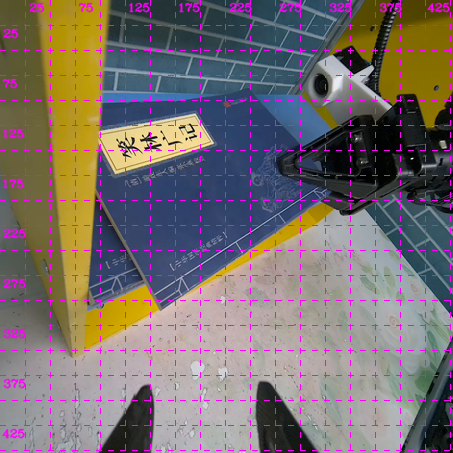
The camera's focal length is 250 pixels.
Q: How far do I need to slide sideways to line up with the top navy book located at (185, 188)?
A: left by 1.2 cm
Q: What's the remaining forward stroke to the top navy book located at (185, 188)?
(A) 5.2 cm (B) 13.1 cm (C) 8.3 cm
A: (B) 13.1 cm
